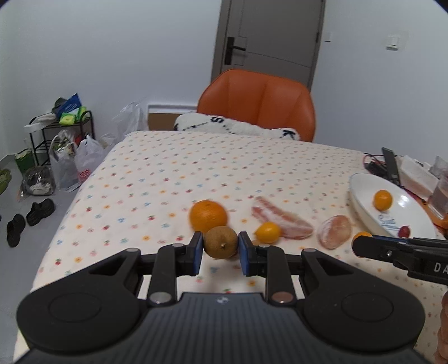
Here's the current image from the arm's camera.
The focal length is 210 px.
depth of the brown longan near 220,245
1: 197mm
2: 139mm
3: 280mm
2
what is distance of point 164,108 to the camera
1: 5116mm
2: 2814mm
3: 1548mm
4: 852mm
3
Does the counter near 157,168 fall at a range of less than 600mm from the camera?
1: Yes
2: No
1
